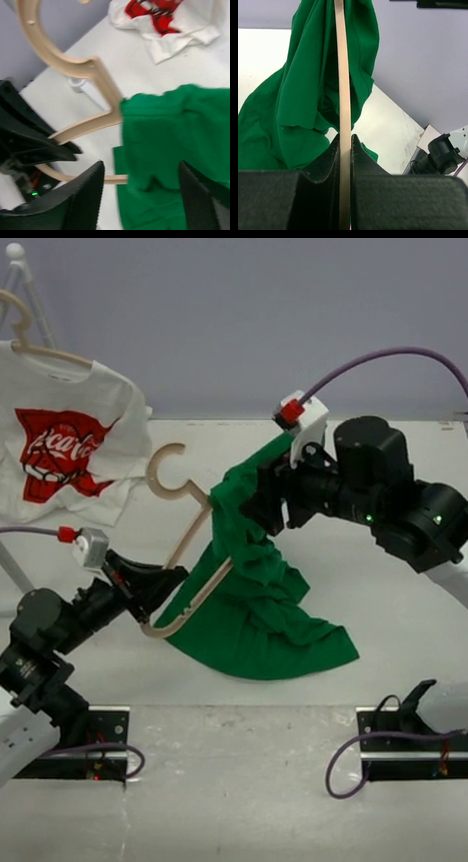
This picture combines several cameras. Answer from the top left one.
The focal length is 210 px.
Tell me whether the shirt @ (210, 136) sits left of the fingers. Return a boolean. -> false
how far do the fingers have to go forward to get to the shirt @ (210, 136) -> 3 centimeters
